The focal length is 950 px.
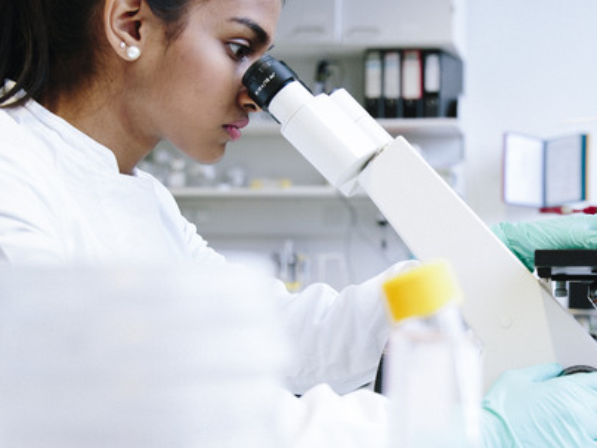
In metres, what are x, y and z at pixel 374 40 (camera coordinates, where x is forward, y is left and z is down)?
(4.21, -0.34, -0.81)

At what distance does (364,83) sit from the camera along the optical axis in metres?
4.49

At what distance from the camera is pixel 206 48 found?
1.32 meters

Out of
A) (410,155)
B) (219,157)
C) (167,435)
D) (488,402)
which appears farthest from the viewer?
(219,157)

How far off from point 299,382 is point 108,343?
128 cm

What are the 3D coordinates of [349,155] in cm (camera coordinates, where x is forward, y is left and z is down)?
(119, -6, -9)

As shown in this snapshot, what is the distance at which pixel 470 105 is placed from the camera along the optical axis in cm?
448

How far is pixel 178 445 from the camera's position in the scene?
37cm

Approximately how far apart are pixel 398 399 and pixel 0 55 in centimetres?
107

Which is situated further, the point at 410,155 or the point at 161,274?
the point at 410,155

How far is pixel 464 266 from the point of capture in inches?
45.9

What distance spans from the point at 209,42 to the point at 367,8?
9.92 feet

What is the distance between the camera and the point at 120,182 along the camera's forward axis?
1.38 metres

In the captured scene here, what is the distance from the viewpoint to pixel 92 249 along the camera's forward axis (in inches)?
46.5

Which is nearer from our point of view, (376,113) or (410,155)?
(410,155)

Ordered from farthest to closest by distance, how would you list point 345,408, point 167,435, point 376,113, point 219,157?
point 376,113 → point 219,157 → point 345,408 → point 167,435

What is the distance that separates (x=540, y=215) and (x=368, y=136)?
3.15 m

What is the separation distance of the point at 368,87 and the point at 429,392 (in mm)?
3884

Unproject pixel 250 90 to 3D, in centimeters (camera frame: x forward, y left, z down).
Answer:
(127, 6, -18)

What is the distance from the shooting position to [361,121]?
4.02 ft

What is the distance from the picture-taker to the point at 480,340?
1.16m

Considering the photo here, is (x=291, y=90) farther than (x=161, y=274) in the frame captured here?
Yes
